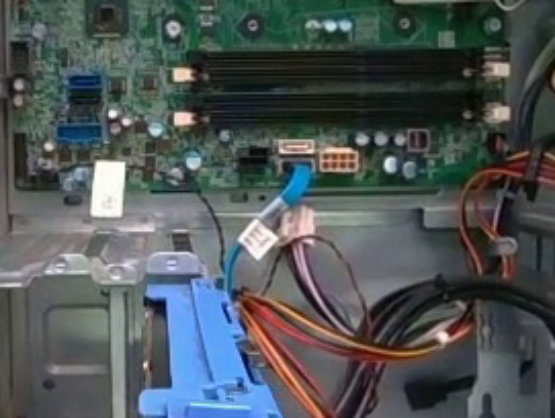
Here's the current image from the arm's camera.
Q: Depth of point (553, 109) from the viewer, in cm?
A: 43.0 cm
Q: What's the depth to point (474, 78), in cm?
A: 40.8 cm
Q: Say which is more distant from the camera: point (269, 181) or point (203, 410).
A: point (269, 181)
